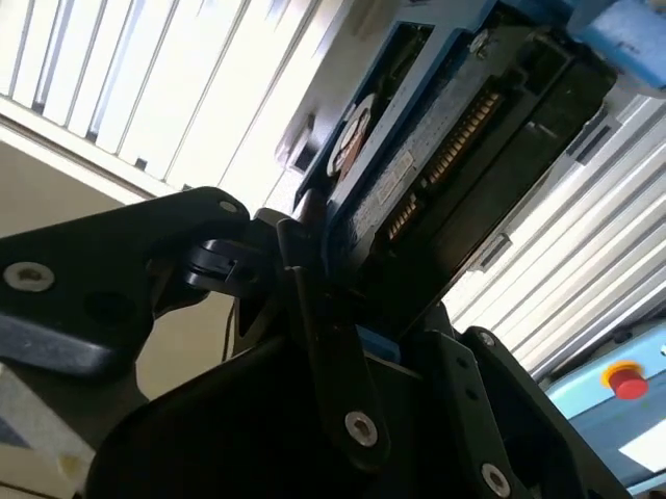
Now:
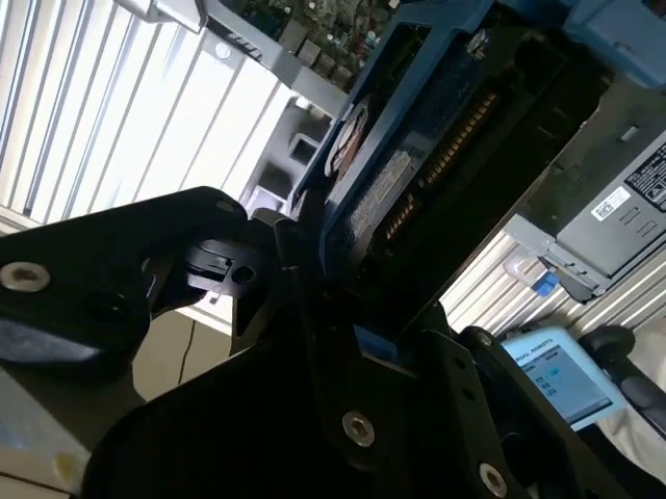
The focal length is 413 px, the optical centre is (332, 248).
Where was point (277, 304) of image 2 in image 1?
on the gripper
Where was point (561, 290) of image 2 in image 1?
out of view
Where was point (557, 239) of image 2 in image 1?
out of view
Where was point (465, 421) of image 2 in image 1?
on the gripper
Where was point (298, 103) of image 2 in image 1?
out of view
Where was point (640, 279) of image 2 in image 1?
out of view
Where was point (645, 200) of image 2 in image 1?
out of view
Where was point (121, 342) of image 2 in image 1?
on the gripper
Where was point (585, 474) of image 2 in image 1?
on the gripper
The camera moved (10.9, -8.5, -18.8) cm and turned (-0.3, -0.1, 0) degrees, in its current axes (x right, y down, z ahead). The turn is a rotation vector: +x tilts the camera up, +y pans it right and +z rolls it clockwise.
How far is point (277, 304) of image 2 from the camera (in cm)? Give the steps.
Same point in image 1: it moves with the camera, so can't triangulate
Depth by eye ~ 9.4 cm
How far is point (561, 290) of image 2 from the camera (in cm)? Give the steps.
Same point in image 1: out of view, so can't triangulate
Depth by eye ~ 53.8 cm
